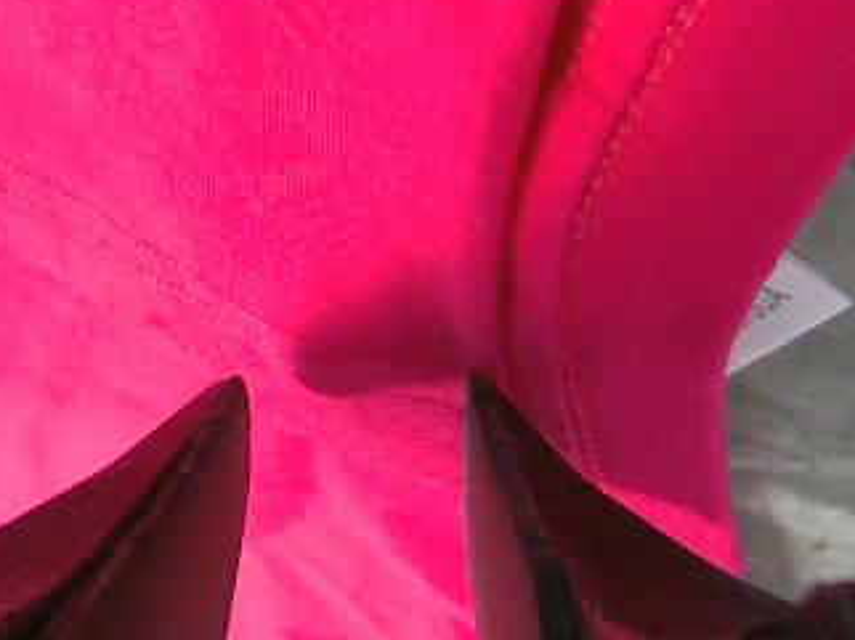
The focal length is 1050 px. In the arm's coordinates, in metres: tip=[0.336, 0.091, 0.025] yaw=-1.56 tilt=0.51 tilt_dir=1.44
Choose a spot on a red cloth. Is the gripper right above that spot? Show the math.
Red cloth: pixel (94, 30)
Going straight down, the gripper lands at: (370, 380)
Gap right in the image ≈ -0.042 m
Gap up in the image ≈ 0.045 m
Image right, in the arm's axes = (cos(yaw), sin(yaw)) = (cos(-1.56), sin(-1.56)) = (0.011, -1.000)
Image up, in the arm's axes = (-sin(yaw), cos(yaw)) = (1.000, 0.011)
Move = gap right * image right + gap up * image up = -0.042 * (0.011, -1.000) + 0.045 * (1.000, 0.011) = (0.045, 0.042) m
Goal = tip + move = (0.336, 0.091) + (0.045, 0.042) = (0.381, 0.133) m
Distance to move = sqrt(0.045^2 + 0.042^2) = 0.062 m
Lined up (within 0.02 m)? 0.062 >= 0.02, so no
